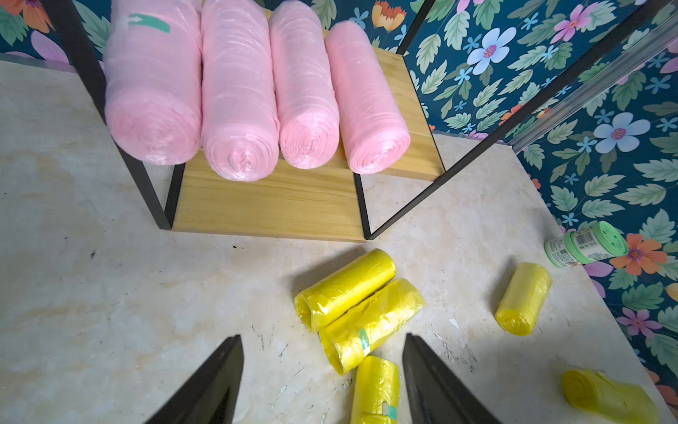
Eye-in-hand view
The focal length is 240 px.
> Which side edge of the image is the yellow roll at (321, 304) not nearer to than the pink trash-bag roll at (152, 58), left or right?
left
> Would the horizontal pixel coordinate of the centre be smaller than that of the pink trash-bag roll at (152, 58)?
no
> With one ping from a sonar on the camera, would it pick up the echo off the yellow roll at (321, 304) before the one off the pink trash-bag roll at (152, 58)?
no
